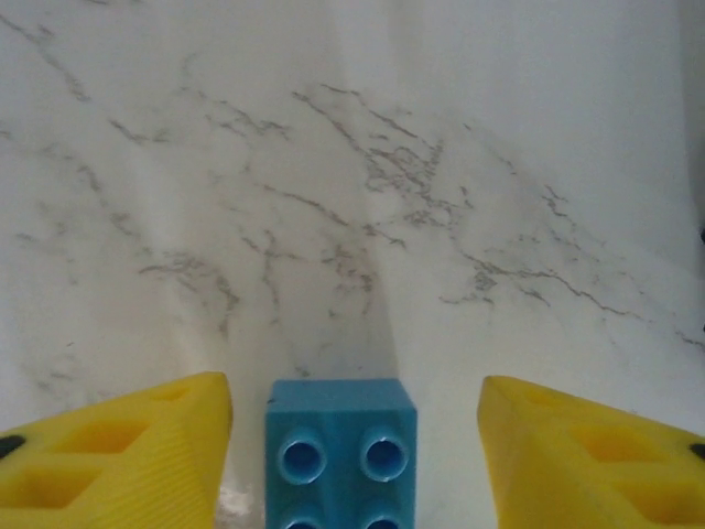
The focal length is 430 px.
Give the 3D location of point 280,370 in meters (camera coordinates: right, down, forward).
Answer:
(-0.017, 0.026, 0.105)

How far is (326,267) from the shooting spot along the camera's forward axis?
10.5 centimetres

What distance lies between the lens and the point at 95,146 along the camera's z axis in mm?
99

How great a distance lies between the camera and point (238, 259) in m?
0.103

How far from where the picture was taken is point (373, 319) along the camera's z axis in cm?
10.6

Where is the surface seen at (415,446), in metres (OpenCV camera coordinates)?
(0.013, 0.037, 0.087)

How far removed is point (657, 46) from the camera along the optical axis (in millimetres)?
109

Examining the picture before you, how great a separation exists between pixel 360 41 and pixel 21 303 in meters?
0.101

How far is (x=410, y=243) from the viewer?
10.6 centimetres

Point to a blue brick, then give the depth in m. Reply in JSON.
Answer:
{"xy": [342, 452], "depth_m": 0.085}

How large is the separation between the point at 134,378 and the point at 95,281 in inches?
0.98

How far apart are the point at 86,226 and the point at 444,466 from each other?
0.346ft

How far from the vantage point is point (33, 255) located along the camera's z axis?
0.099m

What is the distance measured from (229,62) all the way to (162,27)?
1.7cm

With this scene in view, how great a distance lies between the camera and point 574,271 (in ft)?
0.361
